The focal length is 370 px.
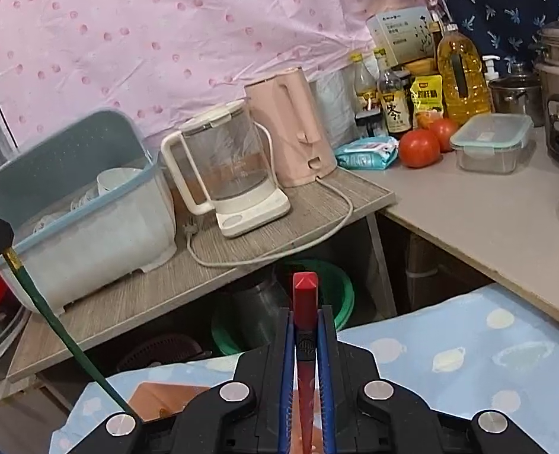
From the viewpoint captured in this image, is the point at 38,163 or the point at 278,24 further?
the point at 278,24

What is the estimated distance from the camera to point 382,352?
413 millimetres

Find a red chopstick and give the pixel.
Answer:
(306, 400)

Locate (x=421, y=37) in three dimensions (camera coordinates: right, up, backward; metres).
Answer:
(0.422, 0.581, -0.950)

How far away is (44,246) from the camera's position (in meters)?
0.570

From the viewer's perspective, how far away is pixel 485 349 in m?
0.351

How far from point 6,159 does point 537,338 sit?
43.23 inches

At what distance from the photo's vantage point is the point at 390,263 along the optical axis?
34.11 inches

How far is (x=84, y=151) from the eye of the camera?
2.409ft

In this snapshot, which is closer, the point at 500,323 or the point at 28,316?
the point at 500,323

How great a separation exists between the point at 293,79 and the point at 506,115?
1.506ft

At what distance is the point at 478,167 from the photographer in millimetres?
622

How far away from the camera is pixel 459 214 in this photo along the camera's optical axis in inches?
21.28

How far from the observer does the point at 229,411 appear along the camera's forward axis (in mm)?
70

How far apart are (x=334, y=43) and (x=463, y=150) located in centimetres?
50.6

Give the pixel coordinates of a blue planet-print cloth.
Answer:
(541,400)

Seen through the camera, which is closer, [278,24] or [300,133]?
[300,133]

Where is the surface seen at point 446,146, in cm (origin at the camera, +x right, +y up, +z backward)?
(36.4, 17.9, -73.8)

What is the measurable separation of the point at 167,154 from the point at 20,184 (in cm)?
38.4
